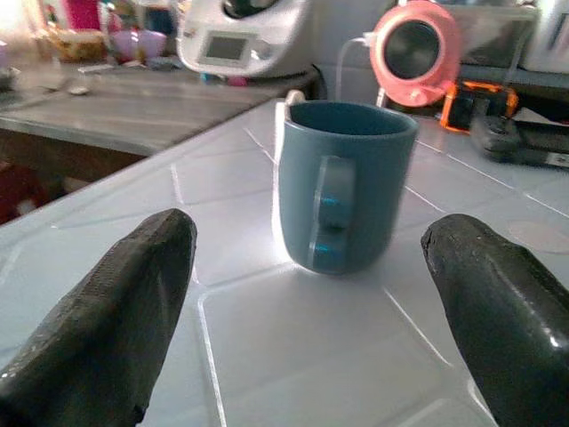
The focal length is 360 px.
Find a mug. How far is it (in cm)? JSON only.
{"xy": [344, 153], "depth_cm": 16.9}
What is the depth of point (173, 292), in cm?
8.2
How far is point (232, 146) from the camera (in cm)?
41.3
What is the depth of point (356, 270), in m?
0.204
